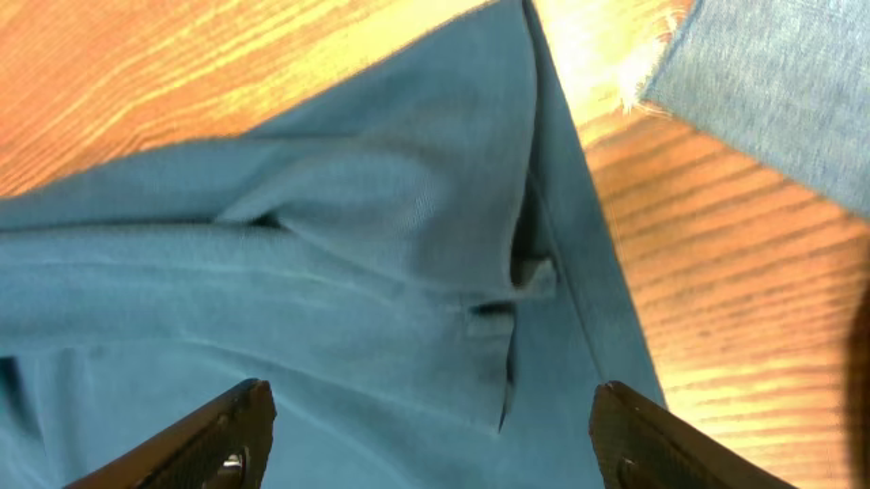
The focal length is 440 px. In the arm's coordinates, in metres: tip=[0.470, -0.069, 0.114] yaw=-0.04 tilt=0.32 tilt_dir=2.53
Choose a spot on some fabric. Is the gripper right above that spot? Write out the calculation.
Fabric: pixel (355, 253)
Where the gripper would land: (497, 261)
Gap right in the picture ≈ -0.066 m
Gap up in the picture ≈ -0.001 m
Picture right, in the arm's axes = (cos(yaw), sin(yaw)) = (cos(-0.04), sin(-0.04)) = (0.999, -0.040)
Picture up, in the arm's axes = (-sin(yaw), cos(yaw)) = (0.040, 0.999)
Move = gap right × picture right + gap up × picture up = -0.066 × (0.999, -0.040) + (-0.001) × (0.040, 0.999) = (-0.066, 0.002) m
New position = tip + move = (0.470, -0.069) + (-0.066, 0.002) = (0.404, -0.067) m
Distance to move = √((-0.066)² + 0.002²) = 0.066 m
Lined up (within 0.02 m)? 0.066 ≥ 0.02, so no
